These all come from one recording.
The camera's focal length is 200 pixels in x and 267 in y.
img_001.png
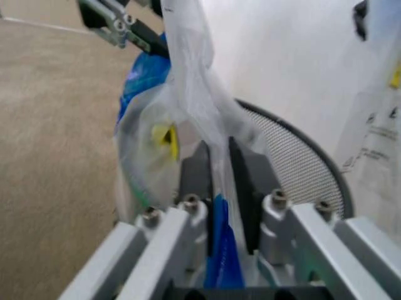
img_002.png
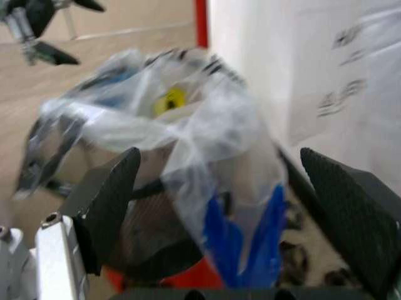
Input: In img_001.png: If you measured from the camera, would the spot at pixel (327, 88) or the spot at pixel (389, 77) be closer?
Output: the spot at pixel (389, 77)
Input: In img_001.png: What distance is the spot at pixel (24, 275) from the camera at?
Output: 34.3 cm
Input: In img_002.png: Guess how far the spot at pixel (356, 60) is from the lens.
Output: 28.9 cm
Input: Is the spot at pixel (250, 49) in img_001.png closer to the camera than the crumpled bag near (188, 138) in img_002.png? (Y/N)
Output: N
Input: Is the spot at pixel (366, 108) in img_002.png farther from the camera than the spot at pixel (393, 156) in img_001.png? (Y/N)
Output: N
